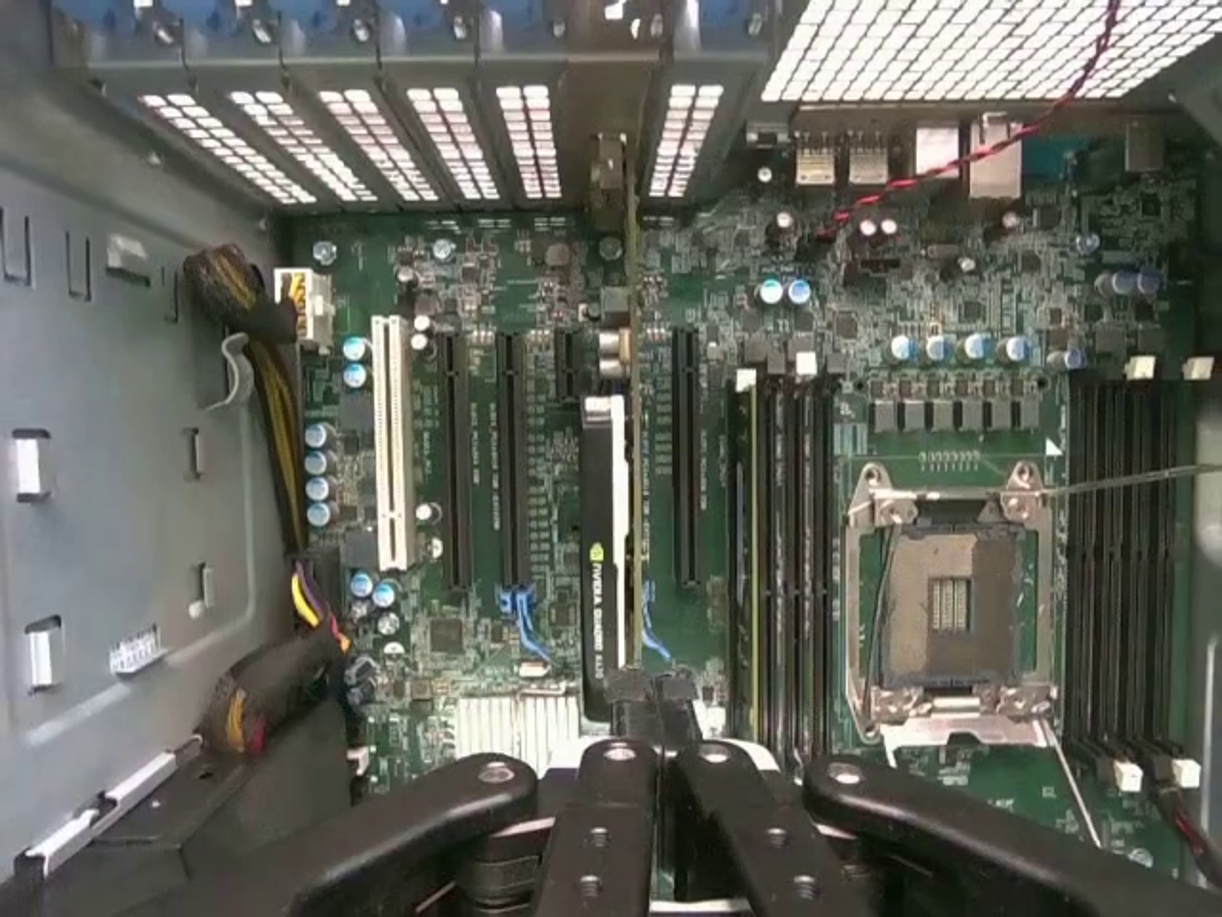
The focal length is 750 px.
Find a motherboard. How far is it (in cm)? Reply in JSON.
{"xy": [774, 453], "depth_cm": 26.6}
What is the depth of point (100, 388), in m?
0.17
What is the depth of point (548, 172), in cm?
22.6
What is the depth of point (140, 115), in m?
0.17
